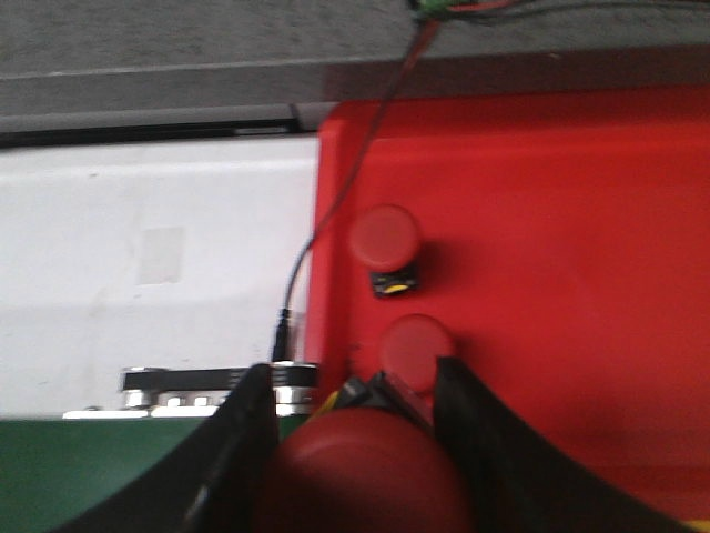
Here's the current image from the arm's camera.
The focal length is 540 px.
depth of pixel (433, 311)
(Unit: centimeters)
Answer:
Depth: 33.7 centimeters.
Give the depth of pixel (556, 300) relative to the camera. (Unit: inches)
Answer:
Around 13.1 inches.
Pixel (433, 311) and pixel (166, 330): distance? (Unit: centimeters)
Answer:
My estimate is 17.3 centimeters.
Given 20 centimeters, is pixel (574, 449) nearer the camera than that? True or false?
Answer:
False
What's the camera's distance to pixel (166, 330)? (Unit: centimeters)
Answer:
35.9 centimeters from the camera.
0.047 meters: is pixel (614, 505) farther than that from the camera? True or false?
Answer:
True
